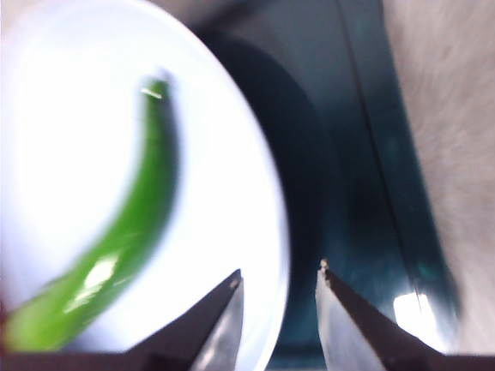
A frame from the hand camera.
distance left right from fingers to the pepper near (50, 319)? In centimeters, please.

About 11.9 cm to the left.

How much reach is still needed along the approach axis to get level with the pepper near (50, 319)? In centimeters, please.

That'd be 6.0 cm.

